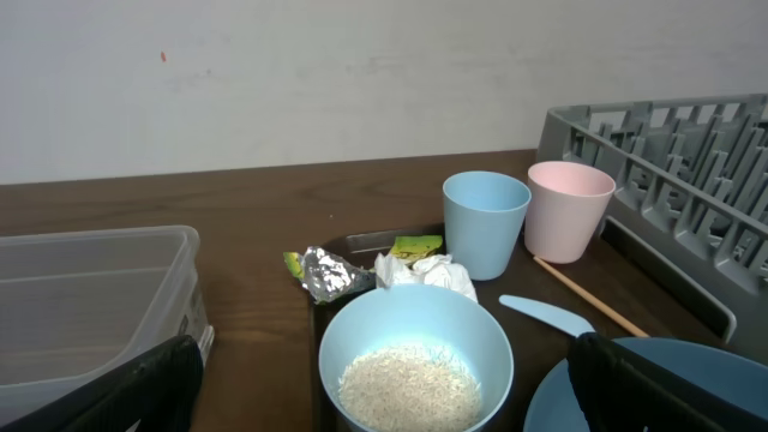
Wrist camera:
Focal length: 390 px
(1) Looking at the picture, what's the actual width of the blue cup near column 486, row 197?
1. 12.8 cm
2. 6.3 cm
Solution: 2
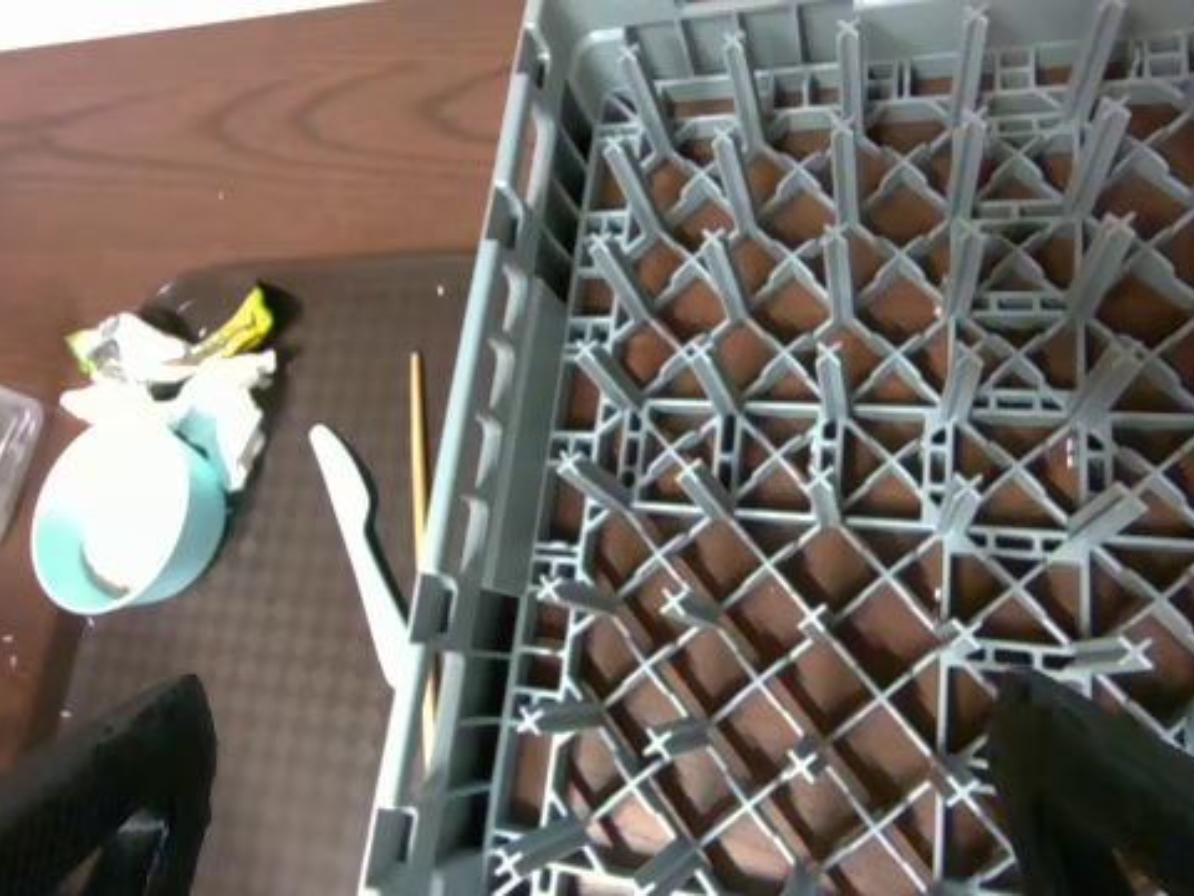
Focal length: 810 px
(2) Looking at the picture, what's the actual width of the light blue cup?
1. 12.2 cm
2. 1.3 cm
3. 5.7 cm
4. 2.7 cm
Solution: 1
